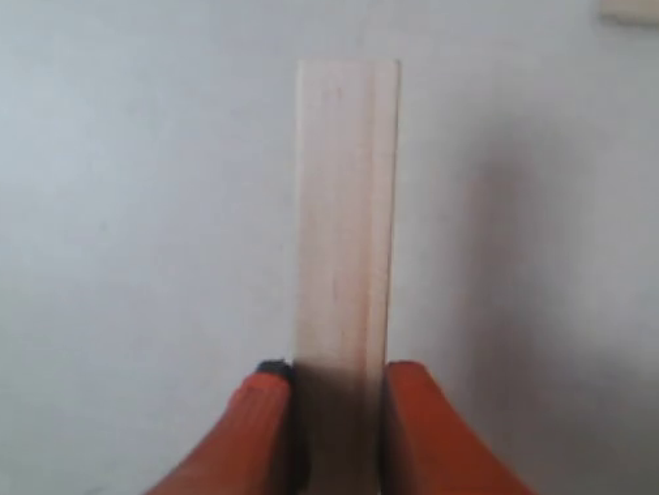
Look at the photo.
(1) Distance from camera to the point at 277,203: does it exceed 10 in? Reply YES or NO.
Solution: NO
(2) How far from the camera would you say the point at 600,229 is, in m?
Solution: 0.144 m
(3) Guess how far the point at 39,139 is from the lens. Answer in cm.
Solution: 16.2 cm
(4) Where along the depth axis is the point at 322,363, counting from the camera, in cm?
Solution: 10.4 cm
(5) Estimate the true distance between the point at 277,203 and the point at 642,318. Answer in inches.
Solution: 3.5 in
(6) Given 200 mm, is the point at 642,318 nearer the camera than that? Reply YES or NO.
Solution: YES
